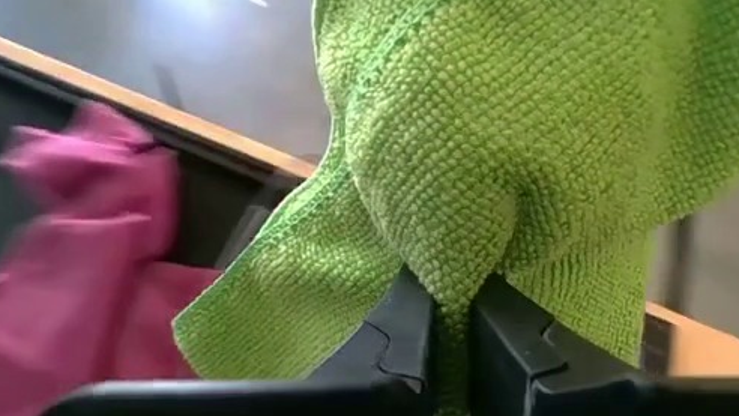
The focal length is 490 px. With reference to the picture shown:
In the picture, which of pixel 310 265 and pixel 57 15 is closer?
pixel 310 265

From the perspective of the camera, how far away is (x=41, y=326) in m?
0.342

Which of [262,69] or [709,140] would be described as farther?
[262,69]

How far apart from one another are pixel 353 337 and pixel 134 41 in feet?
6.160

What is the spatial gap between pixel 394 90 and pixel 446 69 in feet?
0.035

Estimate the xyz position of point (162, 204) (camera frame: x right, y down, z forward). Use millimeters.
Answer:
(-162, -3, 396)

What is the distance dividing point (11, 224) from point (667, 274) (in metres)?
1.531

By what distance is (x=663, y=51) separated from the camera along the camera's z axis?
9.3 centimetres

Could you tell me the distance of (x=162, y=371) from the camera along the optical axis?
361 millimetres

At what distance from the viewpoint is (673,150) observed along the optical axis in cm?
10.3

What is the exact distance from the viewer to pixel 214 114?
1.552 metres

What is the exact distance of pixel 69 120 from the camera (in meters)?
0.471

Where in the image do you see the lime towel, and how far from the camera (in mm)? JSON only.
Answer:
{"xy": [442, 247], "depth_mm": 90}

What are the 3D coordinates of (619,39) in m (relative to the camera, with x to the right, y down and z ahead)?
(0.048, -0.032, 0.089)

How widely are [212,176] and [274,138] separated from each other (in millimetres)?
1096

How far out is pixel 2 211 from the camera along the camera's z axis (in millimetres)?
428

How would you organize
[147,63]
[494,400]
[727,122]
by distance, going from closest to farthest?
[494,400] < [727,122] < [147,63]

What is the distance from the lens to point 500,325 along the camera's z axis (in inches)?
2.86
